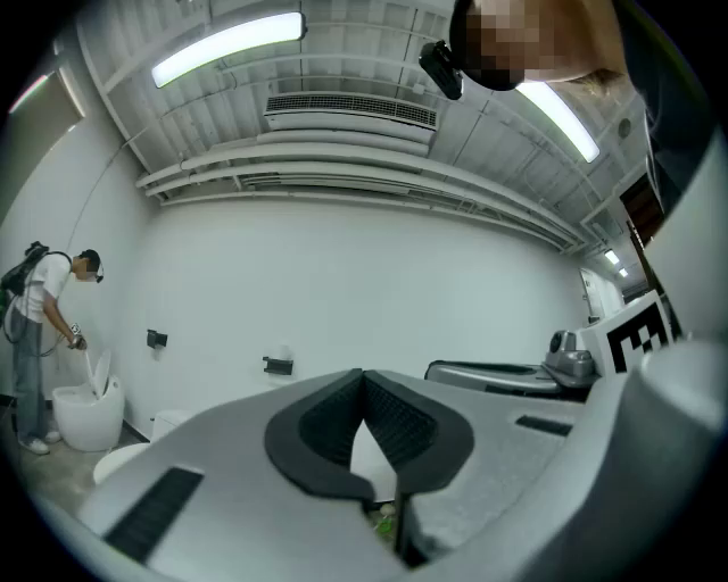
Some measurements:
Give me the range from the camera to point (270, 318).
Approximately 3.7 ft
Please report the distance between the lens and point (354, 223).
Approximately 5.0 ft
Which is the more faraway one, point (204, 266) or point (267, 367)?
Point (204, 266)
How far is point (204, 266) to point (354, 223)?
Approximately 4.7 ft
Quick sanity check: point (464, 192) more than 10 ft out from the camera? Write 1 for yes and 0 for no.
0
